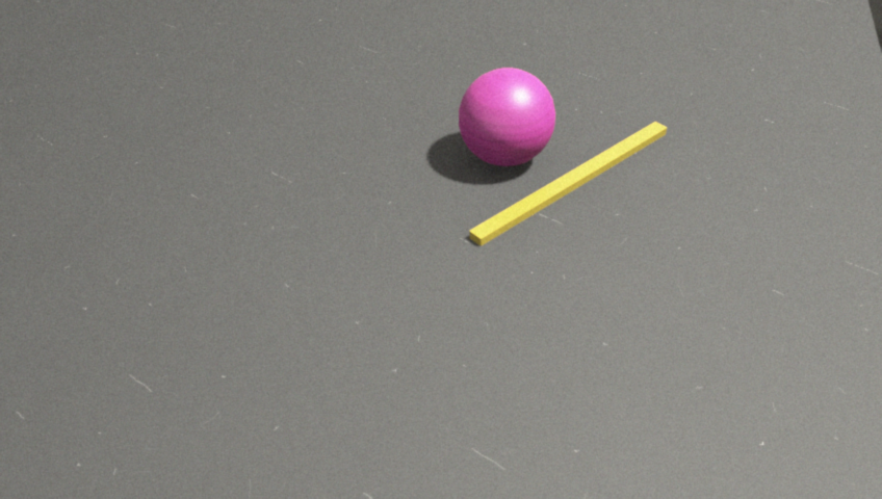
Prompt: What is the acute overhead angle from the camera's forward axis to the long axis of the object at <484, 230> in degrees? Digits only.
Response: 49

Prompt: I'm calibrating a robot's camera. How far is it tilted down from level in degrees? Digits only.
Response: 41

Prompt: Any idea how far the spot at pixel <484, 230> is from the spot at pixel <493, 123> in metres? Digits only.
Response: 0.062

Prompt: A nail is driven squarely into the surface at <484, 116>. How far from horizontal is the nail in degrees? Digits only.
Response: 28

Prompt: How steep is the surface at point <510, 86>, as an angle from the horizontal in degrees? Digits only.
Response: 20

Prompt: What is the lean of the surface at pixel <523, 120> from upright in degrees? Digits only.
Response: 28

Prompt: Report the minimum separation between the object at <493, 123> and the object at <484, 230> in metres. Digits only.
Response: 0.019

